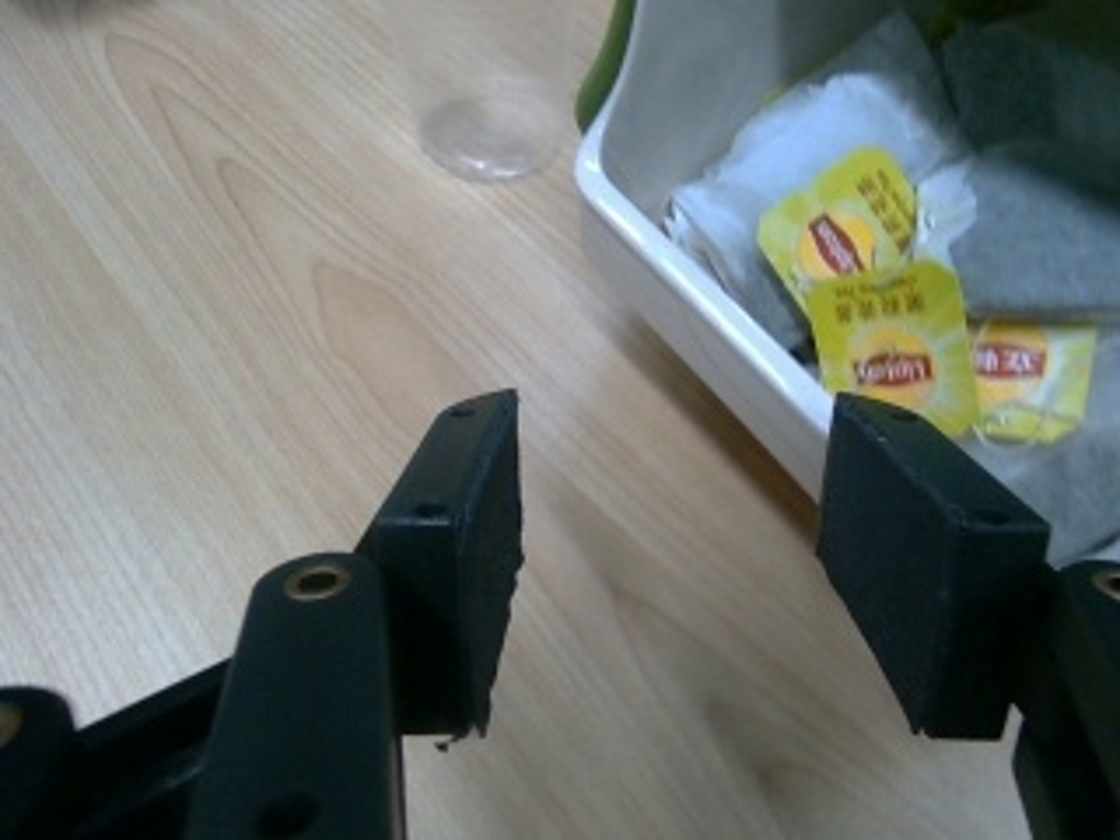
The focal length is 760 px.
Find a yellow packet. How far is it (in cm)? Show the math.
Location: (1034, 358)
Opposite edges: (1034, 327), (1034, 439)
Span in the image = 439 - 327 = 112 px
Physical span ~ 2.0 cm
Depth = focal length * physical span / span in the image = 760 * 2.0 / 112 = 13.6 cm
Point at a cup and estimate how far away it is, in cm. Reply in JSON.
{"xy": [481, 47], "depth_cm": 20.1}
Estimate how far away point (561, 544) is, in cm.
17.4
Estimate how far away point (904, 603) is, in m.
0.079
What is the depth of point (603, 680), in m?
0.158
